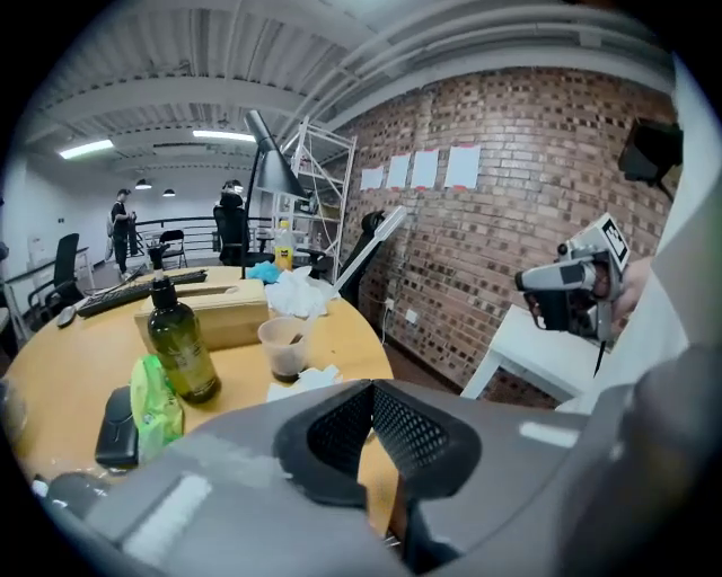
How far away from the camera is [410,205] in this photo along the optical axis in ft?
4.006

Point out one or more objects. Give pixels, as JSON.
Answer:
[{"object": "tissue", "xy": [302, 381]}]

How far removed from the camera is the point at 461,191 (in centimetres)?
90.4

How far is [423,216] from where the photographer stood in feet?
3.766

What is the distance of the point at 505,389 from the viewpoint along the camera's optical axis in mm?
795

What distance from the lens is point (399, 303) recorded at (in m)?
1.405

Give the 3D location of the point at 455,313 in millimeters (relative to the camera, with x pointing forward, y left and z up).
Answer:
(1050, -593, -132)

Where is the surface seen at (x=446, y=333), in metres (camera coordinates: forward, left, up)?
(1.110, -0.562, -0.273)

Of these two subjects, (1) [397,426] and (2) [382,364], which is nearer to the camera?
(1) [397,426]

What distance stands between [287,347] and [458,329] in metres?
1.118

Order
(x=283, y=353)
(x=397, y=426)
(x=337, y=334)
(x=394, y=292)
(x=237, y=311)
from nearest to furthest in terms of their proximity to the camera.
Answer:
(x=397, y=426), (x=283, y=353), (x=237, y=311), (x=337, y=334), (x=394, y=292)

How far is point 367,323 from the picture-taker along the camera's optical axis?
1.342 feet

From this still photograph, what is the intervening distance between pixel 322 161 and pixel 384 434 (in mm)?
2963

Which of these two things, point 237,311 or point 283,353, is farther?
point 237,311

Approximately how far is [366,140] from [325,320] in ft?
6.742

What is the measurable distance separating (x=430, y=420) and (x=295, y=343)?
20.2 cm

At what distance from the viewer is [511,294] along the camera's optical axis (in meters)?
0.774

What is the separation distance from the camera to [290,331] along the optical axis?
0.240 meters
